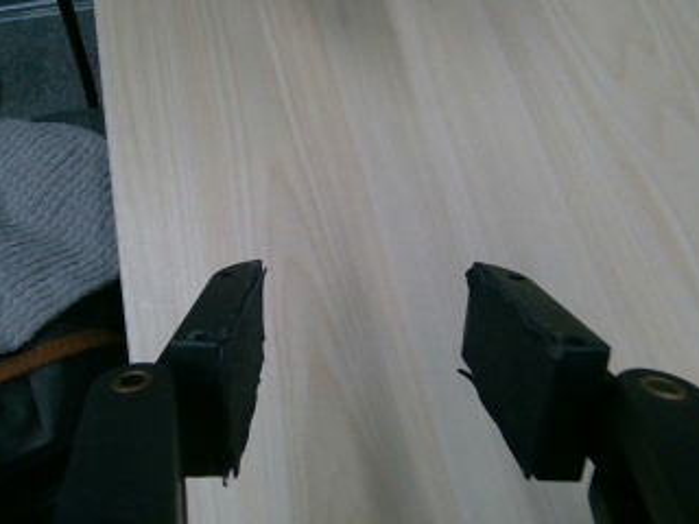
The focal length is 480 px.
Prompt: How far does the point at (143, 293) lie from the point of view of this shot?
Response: 0.184 m

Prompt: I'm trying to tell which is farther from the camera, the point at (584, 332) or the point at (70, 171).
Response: the point at (70, 171)

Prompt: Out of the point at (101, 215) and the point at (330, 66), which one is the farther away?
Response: the point at (101, 215)

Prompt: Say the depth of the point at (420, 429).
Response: 0.175 m

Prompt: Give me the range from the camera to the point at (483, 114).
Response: 0.218 m

